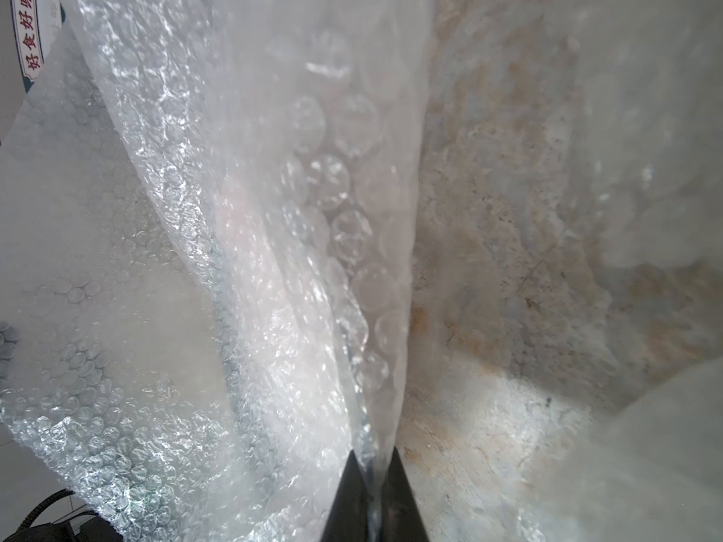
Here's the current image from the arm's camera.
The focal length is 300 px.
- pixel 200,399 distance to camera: 21.7 centimetres.
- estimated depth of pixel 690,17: 7.1 centimetres.
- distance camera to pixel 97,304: 22.8 centimetres.
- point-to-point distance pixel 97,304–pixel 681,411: 31.8 centimetres.
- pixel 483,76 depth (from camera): 10.0 centimetres.
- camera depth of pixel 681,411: 8.0 centimetres.
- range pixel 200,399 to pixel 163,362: 3.7 centimetres.
